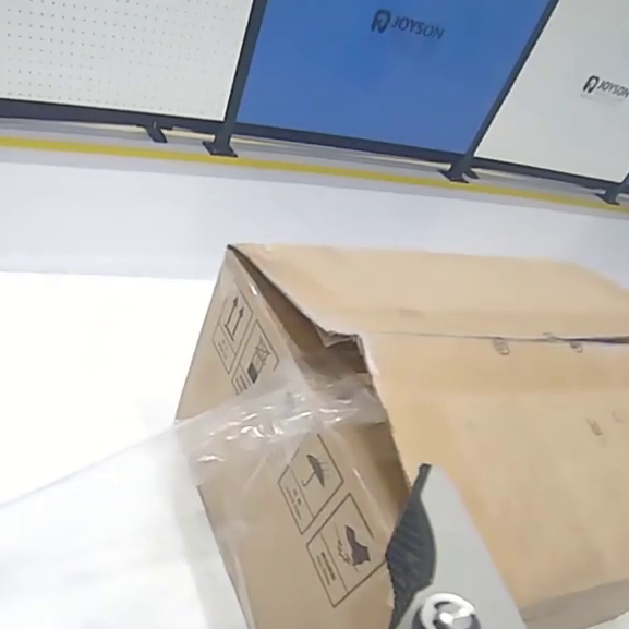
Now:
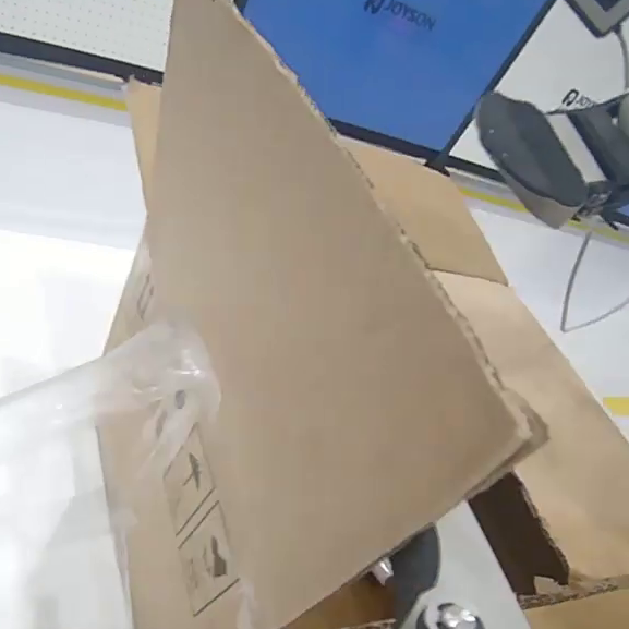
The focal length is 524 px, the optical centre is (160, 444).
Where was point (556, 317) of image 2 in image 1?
hidden
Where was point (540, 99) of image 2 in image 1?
[560, 92]
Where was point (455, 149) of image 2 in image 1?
[478, 150]
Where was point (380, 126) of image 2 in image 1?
[401, 139]
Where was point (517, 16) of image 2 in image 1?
[526, 15]
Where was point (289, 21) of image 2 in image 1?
[299, 51]
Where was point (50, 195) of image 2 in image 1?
[88, 244]
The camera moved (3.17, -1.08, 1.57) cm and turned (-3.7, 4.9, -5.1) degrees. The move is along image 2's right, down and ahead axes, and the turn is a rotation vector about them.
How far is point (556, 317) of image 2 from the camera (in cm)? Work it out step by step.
Same point in image 1: hidden, so can't triangulate
Estimated depth: about 241.6 cm
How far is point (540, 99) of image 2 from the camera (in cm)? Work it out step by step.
Same point in image 1: (560, 92)
Lens distortion: too large to triangulate
Estimated depth: about 267.5 cm
